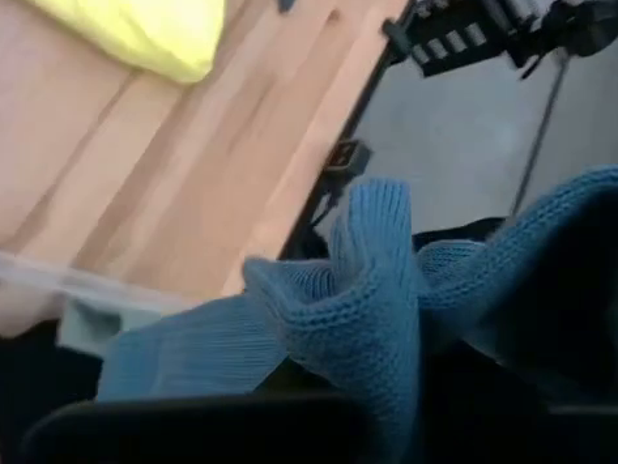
Give me the depth of the spot at <504, 256>. Measure in mm. No need to be exact. Just the number.

75

Camera-to-spot at <463, 131> range? Measure in mm. No need to be exact. Just the number.

2238

For this image, determine the depth of the spot at <464, 297>. Measure in mm. No need to be exact. Just the number.

75

